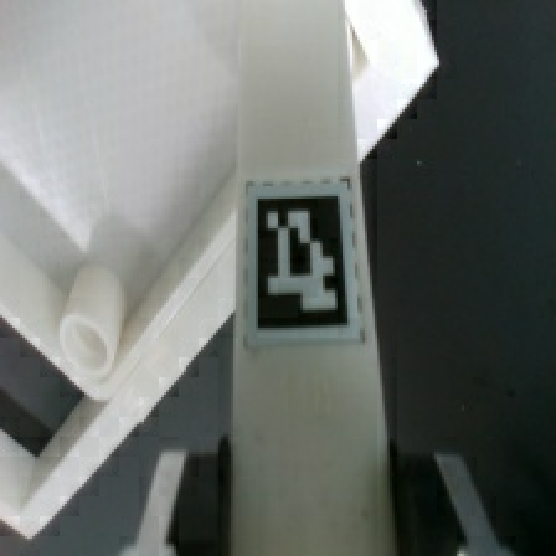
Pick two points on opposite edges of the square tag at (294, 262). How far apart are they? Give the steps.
True size ≈ 2.4 cm
Opposite edges: (248, 264), (354, 260)
Size in the image = √((354 - 248)² + (264 - 260)²) = 106 px
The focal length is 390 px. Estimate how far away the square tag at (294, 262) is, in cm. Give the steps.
Distance from the camera = focal length · true size / size in the image = 390 · 2.4 / 106 = 8.8 cm
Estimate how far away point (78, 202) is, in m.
0.232
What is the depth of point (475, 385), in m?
0.287
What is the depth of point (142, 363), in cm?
24.9
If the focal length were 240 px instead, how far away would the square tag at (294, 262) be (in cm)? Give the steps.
Distance from the camera = focal length · true size / size in the image = 240 · 2.4 / 106 = 5.4 cm
